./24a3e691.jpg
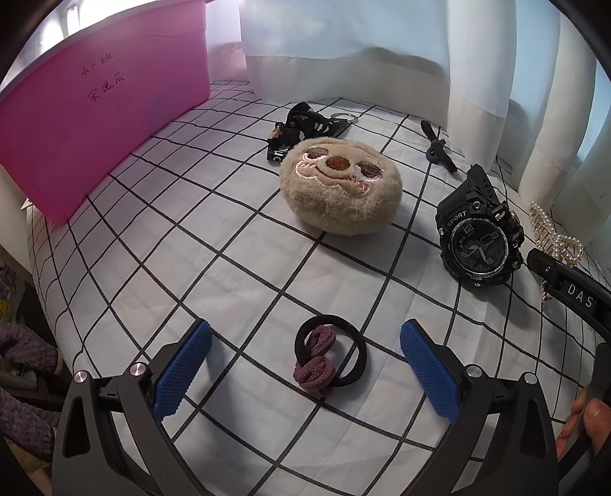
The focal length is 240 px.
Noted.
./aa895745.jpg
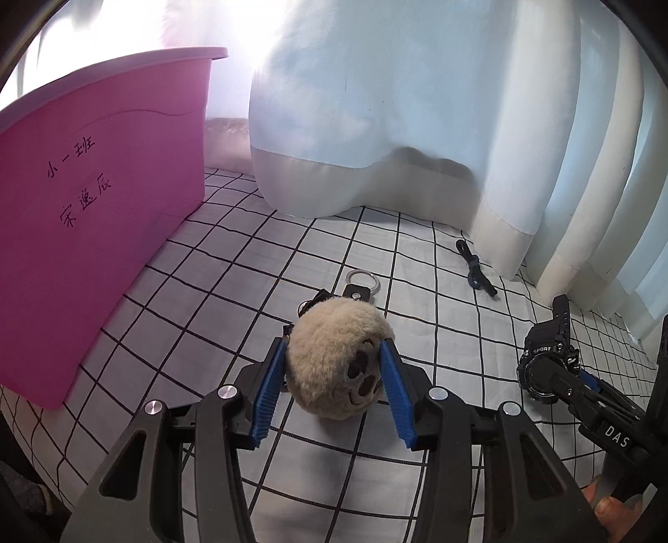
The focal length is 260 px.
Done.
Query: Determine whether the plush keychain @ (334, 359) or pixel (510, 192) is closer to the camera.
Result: The closer one is the plush keychain @ (334, 359).
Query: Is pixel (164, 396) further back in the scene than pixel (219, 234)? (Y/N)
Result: N
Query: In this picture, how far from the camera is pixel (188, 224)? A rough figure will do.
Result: I'd say 245 millimeters.
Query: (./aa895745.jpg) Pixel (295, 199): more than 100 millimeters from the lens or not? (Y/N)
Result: Y
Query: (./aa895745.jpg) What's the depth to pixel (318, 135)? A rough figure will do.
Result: 224 millimeters or so.
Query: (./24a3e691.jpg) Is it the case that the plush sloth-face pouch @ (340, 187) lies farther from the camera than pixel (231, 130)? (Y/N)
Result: N
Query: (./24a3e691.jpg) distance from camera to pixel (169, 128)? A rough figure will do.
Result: Roughly 239 millimeters from the viewpoint.
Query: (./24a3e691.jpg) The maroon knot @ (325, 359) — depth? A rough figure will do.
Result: Roughly 97 millimeters from the viewpoint.
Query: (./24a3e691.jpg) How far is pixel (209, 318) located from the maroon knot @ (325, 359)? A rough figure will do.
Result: Best guess: 65 millimeters.
